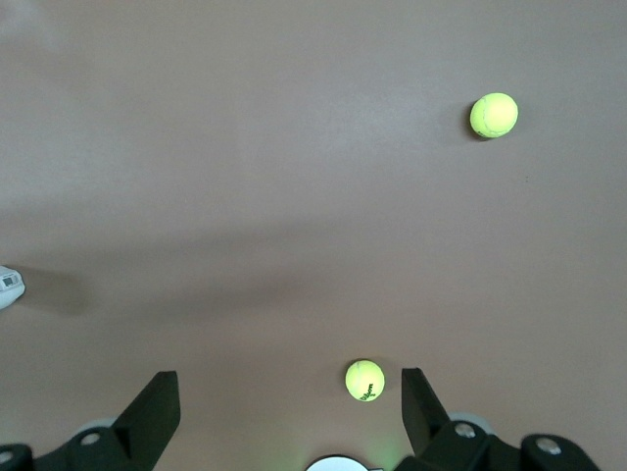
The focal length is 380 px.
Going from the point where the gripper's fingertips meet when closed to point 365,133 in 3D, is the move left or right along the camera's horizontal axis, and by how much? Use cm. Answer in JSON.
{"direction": "right", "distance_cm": 9.3}

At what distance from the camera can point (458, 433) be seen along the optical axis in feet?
0.340

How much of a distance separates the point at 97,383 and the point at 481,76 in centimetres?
87.9

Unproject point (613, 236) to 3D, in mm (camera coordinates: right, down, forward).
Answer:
(510, 0, 642)

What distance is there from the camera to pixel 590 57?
59.0cm

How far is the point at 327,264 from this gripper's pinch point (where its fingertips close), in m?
0.504

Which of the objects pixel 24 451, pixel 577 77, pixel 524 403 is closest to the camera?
pixel 24 451

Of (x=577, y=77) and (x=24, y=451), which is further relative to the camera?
(x=577, y=77)

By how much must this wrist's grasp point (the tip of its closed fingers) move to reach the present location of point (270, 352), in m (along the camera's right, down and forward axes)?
(-0.072, 0.154, 0.537)

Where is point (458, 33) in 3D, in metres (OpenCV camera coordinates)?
(0.223, -0.319, 0.590)

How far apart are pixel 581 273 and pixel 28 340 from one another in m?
1.016

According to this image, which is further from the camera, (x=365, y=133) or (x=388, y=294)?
(x=388, y=294)

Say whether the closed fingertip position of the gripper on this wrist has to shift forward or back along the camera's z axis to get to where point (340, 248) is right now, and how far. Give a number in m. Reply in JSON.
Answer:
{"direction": "forward", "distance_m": 0.497}

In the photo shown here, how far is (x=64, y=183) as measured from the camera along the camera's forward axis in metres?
0.653

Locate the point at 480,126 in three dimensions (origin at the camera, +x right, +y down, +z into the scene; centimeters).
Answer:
(25.4, -17.1, 58.3)

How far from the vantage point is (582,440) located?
0.716 m

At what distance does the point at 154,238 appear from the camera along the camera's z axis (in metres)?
0.667

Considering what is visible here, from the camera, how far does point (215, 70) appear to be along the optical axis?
61.2 cm

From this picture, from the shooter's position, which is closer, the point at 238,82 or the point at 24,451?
the point at 24,451

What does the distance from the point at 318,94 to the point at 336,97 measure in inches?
1.14

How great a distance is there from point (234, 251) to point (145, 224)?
0.163 metres

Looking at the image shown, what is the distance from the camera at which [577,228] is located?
2.104ft

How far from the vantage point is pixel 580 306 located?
0.667 m

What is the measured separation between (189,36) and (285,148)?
0.233 metres

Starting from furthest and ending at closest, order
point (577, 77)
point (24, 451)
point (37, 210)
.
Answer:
point (37, 210) → point (577, 77) → point (24, 451)

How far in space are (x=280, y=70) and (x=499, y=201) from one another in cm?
42.3

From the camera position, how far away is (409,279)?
2.189 feet
